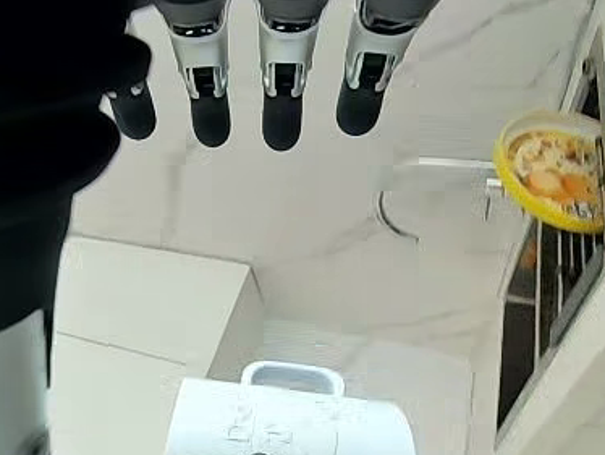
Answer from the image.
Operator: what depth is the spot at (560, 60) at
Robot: 938 mm
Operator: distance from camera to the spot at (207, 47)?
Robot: 137 mm
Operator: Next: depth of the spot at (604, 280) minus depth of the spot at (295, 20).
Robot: 431 mm
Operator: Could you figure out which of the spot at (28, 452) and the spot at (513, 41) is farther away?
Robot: the spot at (513, 41)
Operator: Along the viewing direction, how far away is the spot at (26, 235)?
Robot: 61 mm
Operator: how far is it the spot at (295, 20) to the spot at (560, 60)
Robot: 951 mm
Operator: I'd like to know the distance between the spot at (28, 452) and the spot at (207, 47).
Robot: 105 mm
